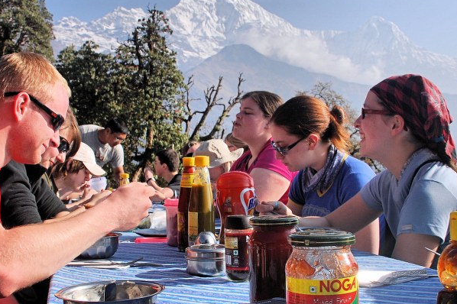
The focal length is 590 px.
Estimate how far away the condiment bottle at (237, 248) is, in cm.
105.0
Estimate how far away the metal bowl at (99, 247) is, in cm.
140.3
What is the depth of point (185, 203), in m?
1.502
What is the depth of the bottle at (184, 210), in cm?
153.4
